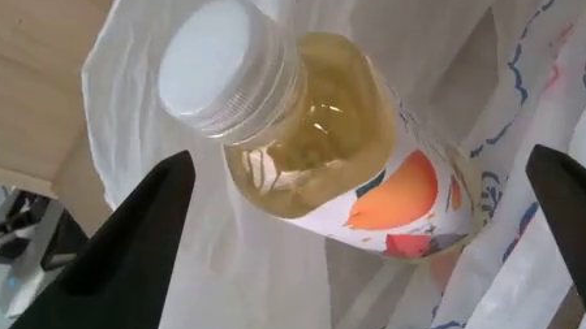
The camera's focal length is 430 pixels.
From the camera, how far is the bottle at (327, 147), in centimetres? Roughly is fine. It's about 14 centimetres away.
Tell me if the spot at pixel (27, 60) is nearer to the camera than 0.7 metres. Yes.
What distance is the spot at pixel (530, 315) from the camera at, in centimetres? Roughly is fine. Its depth is about 14 centimetres.
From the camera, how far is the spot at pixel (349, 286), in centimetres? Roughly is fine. That's 24 centimetres.
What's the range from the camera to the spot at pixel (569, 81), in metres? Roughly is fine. 0.16 metres.
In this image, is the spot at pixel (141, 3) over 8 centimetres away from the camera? Yes.
